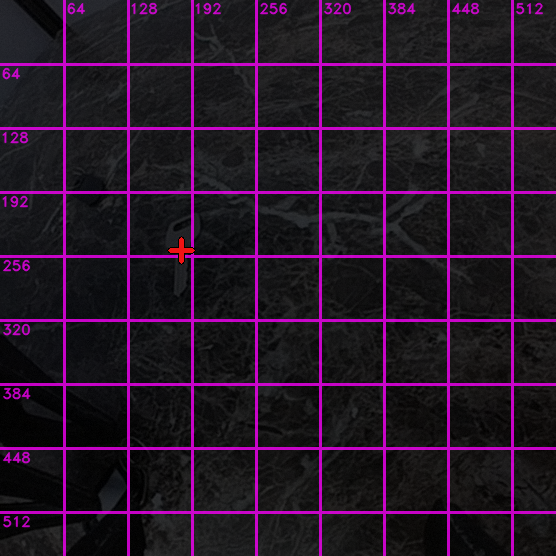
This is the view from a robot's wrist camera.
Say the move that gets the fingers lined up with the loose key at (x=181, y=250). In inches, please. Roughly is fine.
Left by 2 in and up by 0 in
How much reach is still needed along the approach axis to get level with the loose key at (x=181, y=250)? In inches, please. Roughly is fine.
Approx. 7 in
